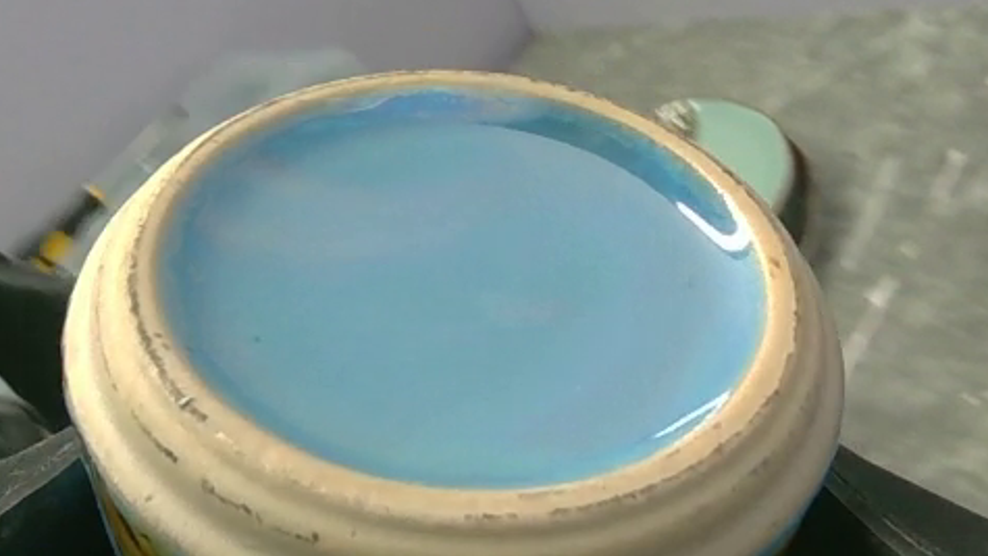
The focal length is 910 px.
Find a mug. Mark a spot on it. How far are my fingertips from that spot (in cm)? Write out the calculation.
Where the fingertips would meet: at (453, 407), depth ~ 14.9 cm
Mug: at (450, 344), depth ~ 9.0 cm
Ahead = object depth - fingertip depth = 9.0 - 14.9 = -5.9 cm
Right of the fingertips ~ 0.2 cm
Down from the fingertips ~ -1.4 cm
Straight-line distance = sqrt(ahead**2 + right**2 + down**2) = sqrt((-5.9)**2 + 0.2**2 + (-1.4)**2) = 6.1 cm
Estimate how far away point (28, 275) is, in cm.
28.7
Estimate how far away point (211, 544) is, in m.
0.075
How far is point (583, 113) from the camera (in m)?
0.119
